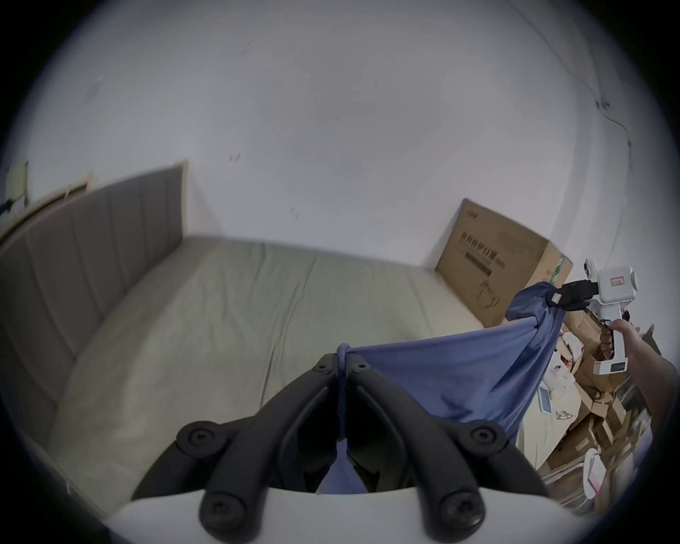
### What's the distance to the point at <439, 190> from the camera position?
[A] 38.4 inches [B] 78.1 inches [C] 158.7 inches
A

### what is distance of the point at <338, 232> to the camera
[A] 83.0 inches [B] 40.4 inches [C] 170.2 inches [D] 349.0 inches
B

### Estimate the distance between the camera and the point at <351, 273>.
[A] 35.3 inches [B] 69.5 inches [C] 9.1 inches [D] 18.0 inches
A

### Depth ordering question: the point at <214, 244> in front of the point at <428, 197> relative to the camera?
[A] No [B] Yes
B

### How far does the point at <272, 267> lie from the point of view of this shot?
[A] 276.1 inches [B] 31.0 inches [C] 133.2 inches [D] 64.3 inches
B

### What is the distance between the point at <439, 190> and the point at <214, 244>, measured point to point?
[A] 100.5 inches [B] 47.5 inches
B

